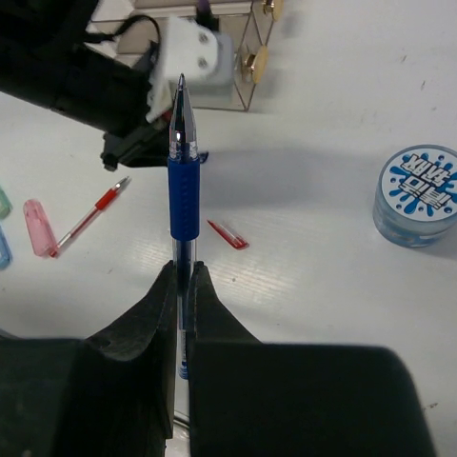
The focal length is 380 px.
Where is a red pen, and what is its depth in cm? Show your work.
Pixel: (102, 204)
Endpoints: (50, 255), (128, 177)
Size in the image = √((128 - 50)² + (255 - 177)²) = 110 px
Real size ≈ 13.7 cm
Depth = focal length · real size / size in the image = 380 · 13.7 / 110 = 47.3 cm
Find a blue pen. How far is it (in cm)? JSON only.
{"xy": [183, 164], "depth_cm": 11.5}
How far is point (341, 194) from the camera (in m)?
0.36
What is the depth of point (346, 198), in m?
0.36
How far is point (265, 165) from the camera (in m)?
0.40
